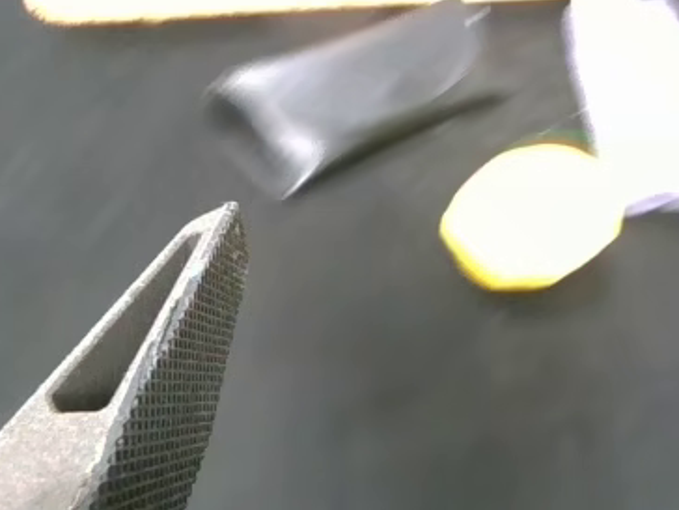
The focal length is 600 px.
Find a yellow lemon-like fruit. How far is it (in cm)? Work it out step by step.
Location: (532, 217)
Endpoints: (494, 158), (567, 273)
Size in the image = sqrt((567 - 494)^2 + (273 - 158)^2) = 136 px
True size ≈ 6.6 cm
Depth = focal length * true size / size in the image = 600 * 6.6 / 136 = 29.1 cm
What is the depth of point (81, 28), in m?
0.363
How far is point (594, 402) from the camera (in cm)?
28.5
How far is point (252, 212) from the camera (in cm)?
30.9
